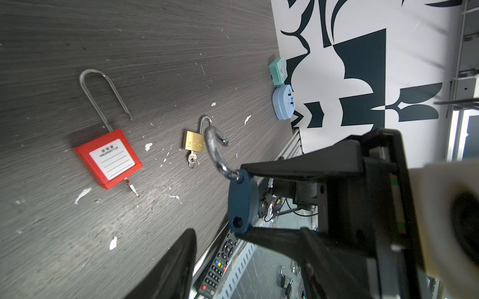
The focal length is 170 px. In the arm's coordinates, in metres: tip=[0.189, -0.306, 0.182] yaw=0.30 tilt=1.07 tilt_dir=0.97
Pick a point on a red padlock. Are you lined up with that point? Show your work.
Red padlock: pixel (108, 157)
Going straight down, the gripper lands at: (121, 201)
Error right in the picture ≈ -0.021 m
Error up in the picture ≈ 0.045 m
Picture right, in the arm's axes = (cos(yaw), sin(yaw)) = (cos(0.30), sin(0.30)) = (0.955, 0.296)
Picture up, in the arm's axes = (-sin(yaw), cos(yaw)) = (-0.296, 0.955)
Move = error right * picture right + error up * picture up = -0.021 * (0.955, 0.296) + 0.045 * (-0.296, 0.955) = (-0.033, 0.037) m
Goal = tip + move = (0.189, -0.306) + (-0.033, 0.037) = (0.156, -0.269) m
Distance to move = sqrt((-0.033)^2 + 0.037^2) = 0.050 m
Lined up (within 0.02 m)? 0.050 >= 0.02, so no
